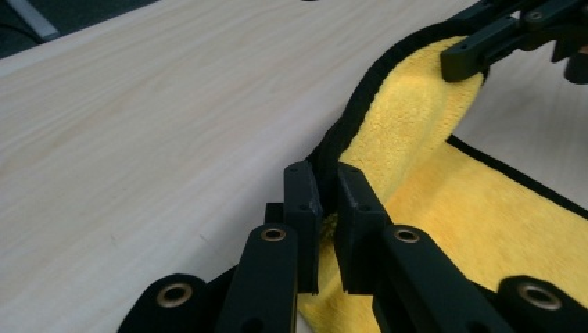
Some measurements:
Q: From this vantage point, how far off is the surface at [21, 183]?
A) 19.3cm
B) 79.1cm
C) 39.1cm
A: A
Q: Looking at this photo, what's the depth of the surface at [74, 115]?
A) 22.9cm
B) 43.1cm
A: A
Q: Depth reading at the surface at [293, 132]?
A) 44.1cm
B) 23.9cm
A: B
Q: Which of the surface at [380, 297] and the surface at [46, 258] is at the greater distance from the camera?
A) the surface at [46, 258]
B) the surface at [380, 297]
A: A
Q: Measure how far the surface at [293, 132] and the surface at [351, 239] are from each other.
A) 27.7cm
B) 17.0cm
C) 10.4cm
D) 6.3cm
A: B
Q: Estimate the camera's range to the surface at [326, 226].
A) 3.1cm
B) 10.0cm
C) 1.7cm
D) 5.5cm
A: B
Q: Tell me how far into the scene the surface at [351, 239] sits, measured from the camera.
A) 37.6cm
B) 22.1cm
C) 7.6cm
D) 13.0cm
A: C
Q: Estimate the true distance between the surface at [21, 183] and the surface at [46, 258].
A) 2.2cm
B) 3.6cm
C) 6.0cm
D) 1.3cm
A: C
